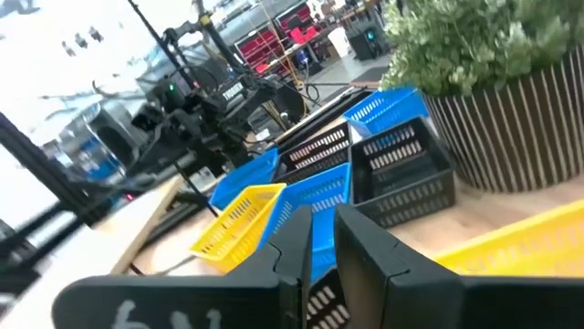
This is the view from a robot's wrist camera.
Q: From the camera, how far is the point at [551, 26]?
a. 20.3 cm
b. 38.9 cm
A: a.
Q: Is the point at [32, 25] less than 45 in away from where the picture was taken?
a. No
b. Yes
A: a.
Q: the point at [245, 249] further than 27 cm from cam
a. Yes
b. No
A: a.
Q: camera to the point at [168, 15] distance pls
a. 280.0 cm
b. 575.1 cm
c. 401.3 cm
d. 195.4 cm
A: a.
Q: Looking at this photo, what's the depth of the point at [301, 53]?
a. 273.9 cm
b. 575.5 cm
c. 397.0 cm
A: c.
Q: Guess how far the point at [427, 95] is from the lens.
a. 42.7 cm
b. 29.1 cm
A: b.
